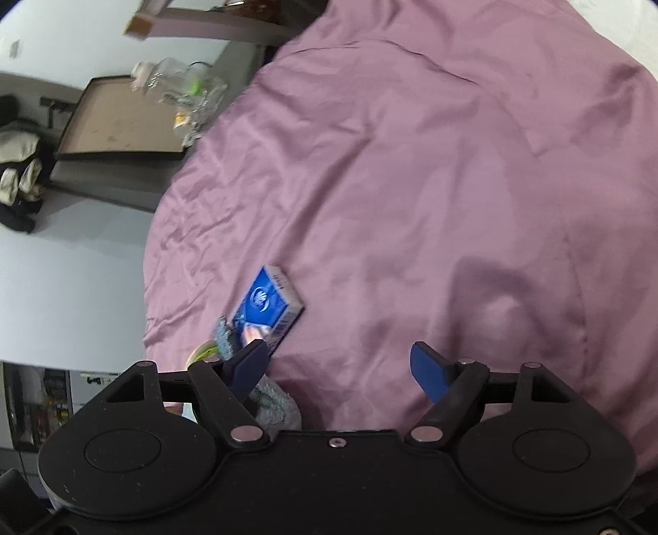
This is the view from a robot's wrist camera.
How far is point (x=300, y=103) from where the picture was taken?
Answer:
The depth is 27.7 centimetres.
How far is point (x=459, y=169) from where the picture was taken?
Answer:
The depth is 15.9 centimetres.
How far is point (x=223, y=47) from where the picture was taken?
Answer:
The depth is 69.8 centimetres.
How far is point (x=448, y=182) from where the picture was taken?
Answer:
The depth is 16.5 centimetres.
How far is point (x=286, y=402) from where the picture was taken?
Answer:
The depth is 18.7 centimetres.
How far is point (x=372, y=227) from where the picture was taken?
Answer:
The depth is 20.5 centimetres.
